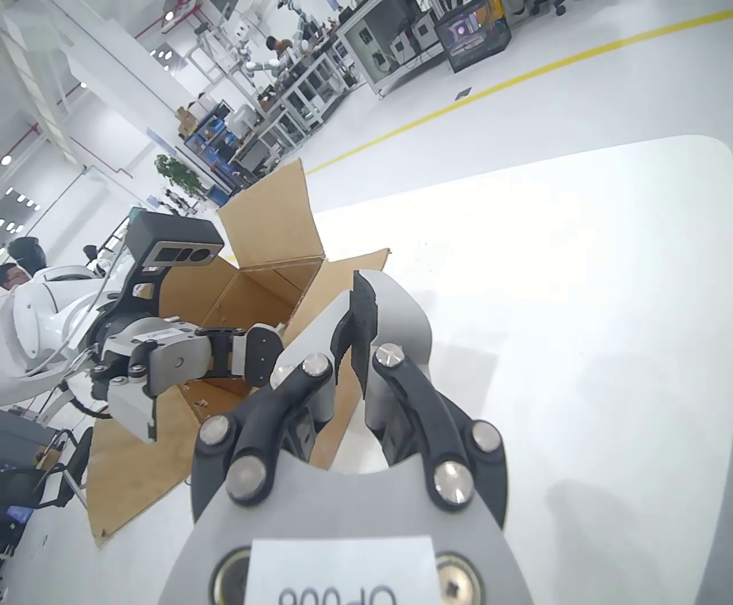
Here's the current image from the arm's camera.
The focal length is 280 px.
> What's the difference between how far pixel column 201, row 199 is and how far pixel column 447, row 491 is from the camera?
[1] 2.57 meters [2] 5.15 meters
2
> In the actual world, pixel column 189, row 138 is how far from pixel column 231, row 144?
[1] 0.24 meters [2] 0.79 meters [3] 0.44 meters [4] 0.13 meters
2
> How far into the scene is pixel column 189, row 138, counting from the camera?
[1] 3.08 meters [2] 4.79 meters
2
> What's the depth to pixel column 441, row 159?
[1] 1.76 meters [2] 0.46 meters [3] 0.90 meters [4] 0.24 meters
1
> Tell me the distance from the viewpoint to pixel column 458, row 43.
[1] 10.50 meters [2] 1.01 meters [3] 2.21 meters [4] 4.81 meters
3
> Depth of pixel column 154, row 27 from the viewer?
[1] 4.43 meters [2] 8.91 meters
1
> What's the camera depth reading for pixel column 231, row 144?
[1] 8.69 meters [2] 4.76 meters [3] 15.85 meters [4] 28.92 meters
2
